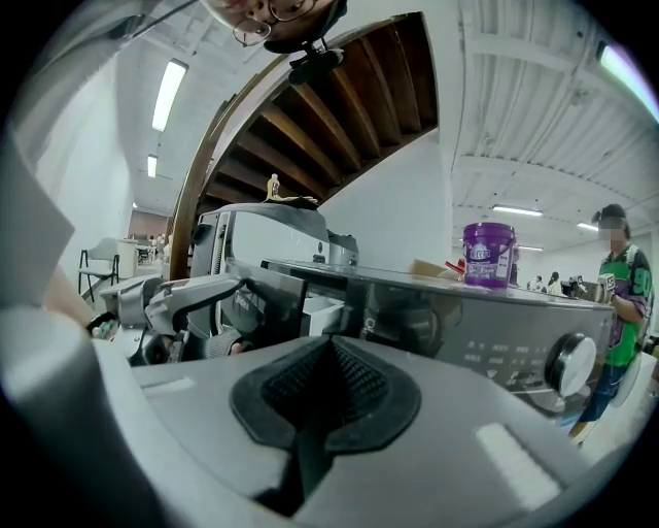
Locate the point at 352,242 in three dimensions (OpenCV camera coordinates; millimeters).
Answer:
(173, -138, 1355)

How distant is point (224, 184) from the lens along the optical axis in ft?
3.91

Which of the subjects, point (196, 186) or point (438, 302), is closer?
point (438, 302)

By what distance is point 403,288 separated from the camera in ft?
0.45

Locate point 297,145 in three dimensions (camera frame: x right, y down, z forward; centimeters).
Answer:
(-30.0, -93.7, 111.1)

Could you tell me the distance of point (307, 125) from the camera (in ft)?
3.37

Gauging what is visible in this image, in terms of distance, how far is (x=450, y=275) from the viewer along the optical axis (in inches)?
25.65

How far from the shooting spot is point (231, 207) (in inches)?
22.82

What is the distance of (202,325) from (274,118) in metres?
1.33

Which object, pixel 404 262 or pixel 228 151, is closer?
pixel 228 151

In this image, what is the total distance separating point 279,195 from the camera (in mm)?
1537

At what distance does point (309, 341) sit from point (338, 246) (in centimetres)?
110.9

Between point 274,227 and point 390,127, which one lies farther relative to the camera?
point 390,127

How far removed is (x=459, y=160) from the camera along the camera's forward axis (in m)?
1.60

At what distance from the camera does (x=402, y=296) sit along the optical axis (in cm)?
13.8

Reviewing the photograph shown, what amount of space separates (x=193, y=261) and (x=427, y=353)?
3.185ft

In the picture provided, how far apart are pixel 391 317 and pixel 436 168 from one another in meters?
1.85
